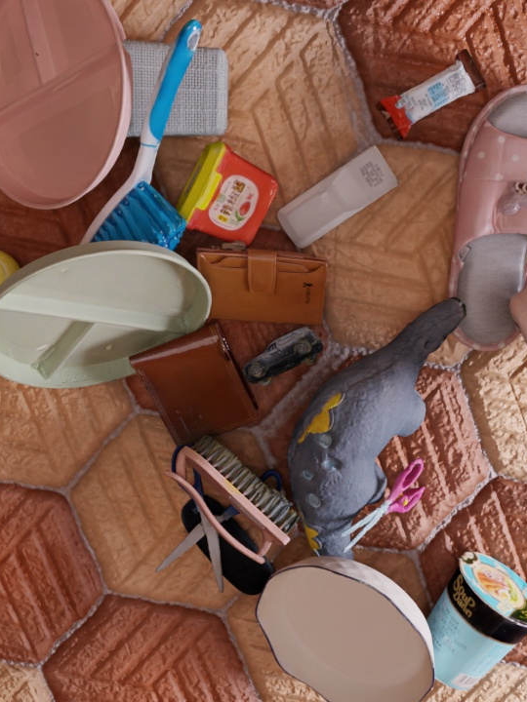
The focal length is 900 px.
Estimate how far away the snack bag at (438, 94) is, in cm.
90.0
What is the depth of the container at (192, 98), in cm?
87.7
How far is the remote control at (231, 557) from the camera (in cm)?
100.5
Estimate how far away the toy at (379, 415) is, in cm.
94.2
